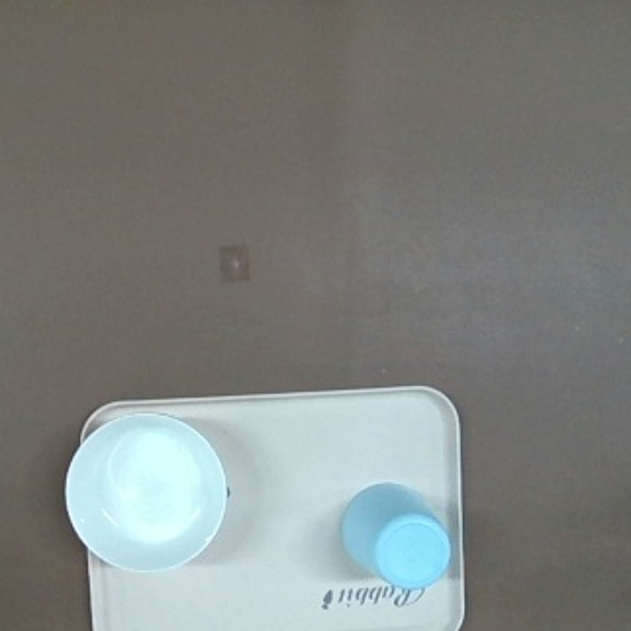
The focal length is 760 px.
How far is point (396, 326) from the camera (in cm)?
61.8
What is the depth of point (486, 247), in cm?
61.6
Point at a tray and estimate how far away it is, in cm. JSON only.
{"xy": [273, 592], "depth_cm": 62.7}
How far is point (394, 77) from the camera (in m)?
0.604
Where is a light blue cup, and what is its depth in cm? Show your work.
Pixel: (394, 537)
Edge pixels: (365, 568), (426, 507)
Size in pixels = √((426 - 365)² + (568 - 507)²) = 86 px
True size ≈ 6.3 cm
Depth = focal length × true size / size in pixels = 760 × 6.3 / 86 = 55.7 cm
